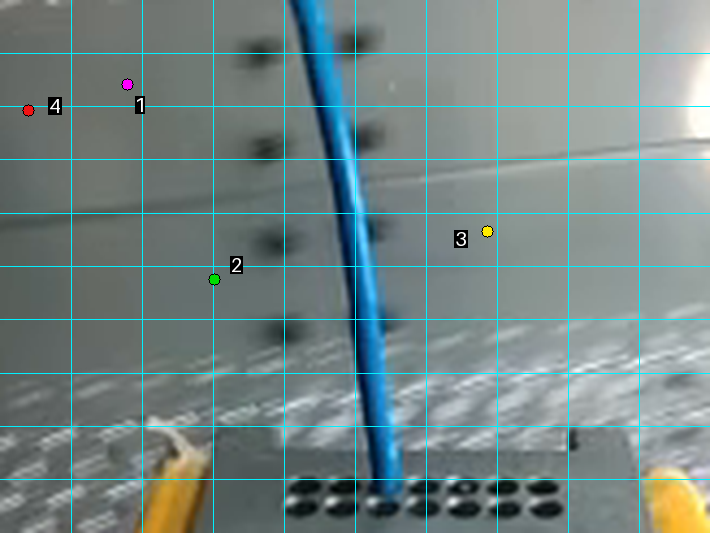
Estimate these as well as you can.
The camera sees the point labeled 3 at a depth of 17 inches.
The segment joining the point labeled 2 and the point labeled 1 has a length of 3 inches.
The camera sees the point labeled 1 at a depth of 17 inches.
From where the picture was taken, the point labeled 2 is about 17 inches away.
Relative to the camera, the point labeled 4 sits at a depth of 17 inches.
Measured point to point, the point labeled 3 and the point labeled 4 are 6 inches apart.
